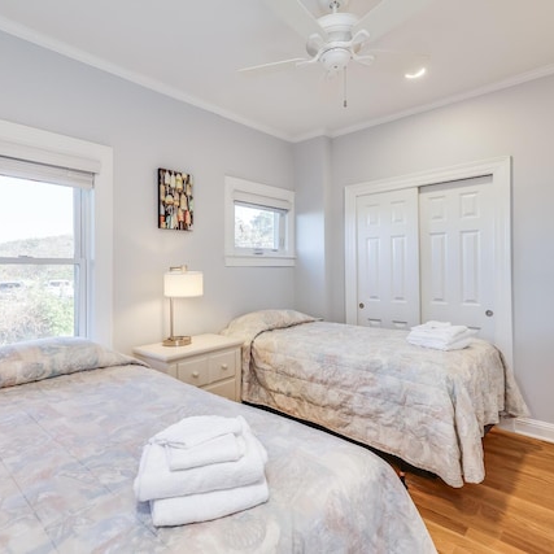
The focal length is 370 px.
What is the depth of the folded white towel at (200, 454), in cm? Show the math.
Edges: (166, 459), (245, 445)
Real size ≈ 19.2 cm
Size in pixels = √((245 − 166)² + (459 − 445)²) = 80 px
Depth = focal length × real size / size in pixels = 370 × 19.2 / 80 = 88.8 cm
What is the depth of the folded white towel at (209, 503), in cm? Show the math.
Edges: (151, 516), (269, 494)
Real size ≈ 26.8 cm
Size in pixels = √((269 − 151)² + (516 − 494)²) = 120 px
Depth = focal length × real size / size in pixels = 370 × 26.8 / 120 = 82.6 cm
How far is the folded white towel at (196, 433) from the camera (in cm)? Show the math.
Edges: (149, 442), (242, 418)
Real size ≈ 25.9 cm
Size in pixels = √((242 − 149)² + (442 − 418)²) = 96 px
Depth = focal length × real size / size in pixels = 370 × 25.9 / 96 = 99.8 cm
